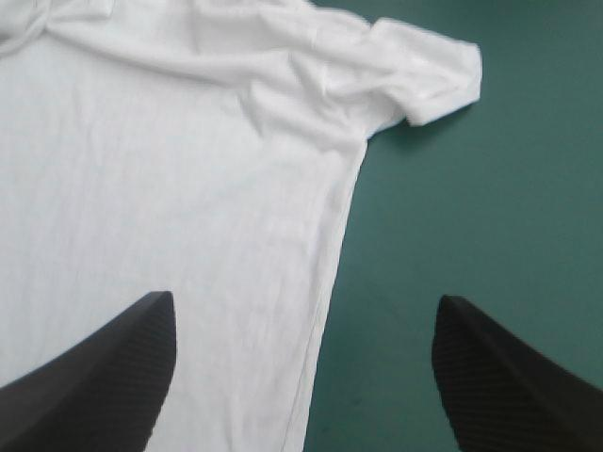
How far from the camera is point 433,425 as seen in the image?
0.35 metres

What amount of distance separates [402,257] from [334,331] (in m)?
0.08

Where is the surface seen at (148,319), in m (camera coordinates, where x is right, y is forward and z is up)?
(-0.033, 0.102, -0.025)

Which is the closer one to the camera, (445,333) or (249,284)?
(445,333)

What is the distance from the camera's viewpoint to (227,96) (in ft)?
1.37

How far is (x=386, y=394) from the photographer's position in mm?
355

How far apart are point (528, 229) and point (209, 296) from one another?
0.26 metres

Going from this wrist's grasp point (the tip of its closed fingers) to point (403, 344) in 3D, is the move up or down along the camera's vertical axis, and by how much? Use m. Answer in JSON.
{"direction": "down", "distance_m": 0.077}

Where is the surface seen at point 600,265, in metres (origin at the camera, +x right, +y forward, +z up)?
(0.237, 0.370, -0.048)

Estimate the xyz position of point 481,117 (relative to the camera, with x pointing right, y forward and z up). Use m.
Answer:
(0.157, 0.404, 0.075)

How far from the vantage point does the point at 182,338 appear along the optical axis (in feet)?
1.21

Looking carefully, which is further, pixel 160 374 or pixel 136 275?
pixel 136 275

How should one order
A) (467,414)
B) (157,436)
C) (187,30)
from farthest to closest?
(187,30), (157,436), (467,414)

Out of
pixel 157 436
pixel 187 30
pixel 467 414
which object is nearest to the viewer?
pixel 467 414

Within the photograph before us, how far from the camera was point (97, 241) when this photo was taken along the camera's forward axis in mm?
389

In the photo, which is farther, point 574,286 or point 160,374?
point 574,286

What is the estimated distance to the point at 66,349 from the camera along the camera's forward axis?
0.37 metres

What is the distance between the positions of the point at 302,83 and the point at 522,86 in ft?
0.63

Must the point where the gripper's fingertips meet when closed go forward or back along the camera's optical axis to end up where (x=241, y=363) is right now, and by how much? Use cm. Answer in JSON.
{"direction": "forward", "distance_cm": 23.9}

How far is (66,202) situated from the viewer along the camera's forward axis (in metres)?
0.40

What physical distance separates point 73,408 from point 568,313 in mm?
383

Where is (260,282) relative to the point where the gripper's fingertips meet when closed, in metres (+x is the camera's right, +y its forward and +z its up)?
(-0.033, 0.251, -0.031)

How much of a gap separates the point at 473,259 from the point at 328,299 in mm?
121

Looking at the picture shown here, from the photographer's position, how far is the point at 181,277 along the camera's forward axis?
0.38 m

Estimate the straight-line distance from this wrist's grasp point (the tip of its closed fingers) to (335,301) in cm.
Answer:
25.6

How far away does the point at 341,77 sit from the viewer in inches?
16.53

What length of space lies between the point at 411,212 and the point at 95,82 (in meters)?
0.30
